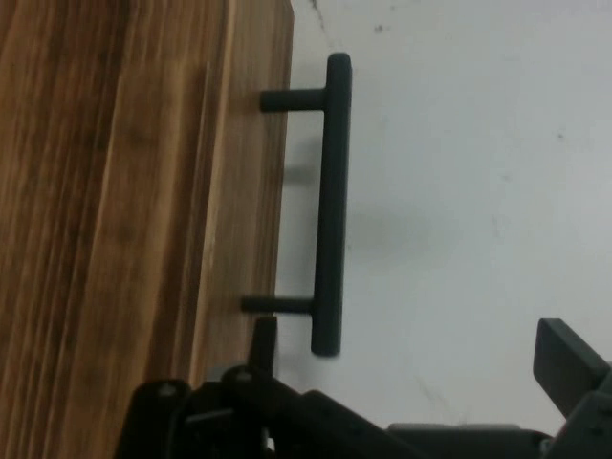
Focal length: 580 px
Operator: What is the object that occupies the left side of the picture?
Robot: It is a wooden piece that resembles a drawer.
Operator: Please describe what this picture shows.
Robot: The picture shows a brown wooden object, resembling a drawer, with a black bar handle on its side, set against a pale surface, with parts of a dark gripper visible along the bottom edge.
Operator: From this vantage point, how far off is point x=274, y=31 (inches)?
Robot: 15.4 inches
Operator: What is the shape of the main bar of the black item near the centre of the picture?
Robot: The main bar is long, straight and rod-like.
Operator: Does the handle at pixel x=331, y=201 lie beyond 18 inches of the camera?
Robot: no
